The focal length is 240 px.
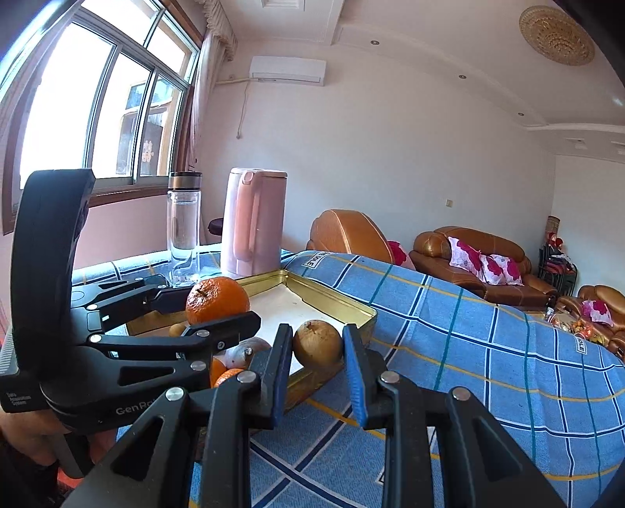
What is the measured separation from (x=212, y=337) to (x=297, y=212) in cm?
246.0

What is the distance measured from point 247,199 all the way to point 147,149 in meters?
1.875

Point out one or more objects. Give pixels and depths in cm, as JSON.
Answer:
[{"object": "small brown fruit", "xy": [317, 343], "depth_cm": 10.6}]

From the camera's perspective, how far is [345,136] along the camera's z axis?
7.341ft

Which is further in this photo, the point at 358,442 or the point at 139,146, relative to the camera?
the point at 139,146

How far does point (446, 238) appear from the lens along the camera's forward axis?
2320 mm

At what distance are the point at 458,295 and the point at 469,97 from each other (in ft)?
10.930

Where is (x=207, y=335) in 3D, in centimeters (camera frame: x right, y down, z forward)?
(-5.6, 3.5, 11.3)

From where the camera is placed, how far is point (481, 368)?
0.268 meters

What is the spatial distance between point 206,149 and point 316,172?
4.062ft

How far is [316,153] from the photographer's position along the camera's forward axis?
7.523 ft

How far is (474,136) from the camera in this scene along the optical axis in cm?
223.3

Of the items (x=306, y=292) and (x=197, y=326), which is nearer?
(x=197, y=326)

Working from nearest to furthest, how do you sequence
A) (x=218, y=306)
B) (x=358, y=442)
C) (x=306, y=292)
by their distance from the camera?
(x=218, y=306), (x=358, y=442), (x=306, y=292)

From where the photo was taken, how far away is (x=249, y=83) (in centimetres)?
194.5

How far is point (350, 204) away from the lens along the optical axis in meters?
2.487

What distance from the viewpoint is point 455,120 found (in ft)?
7.115

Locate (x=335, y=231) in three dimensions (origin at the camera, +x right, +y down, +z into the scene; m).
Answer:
(0.126, -0.235, 1.493)
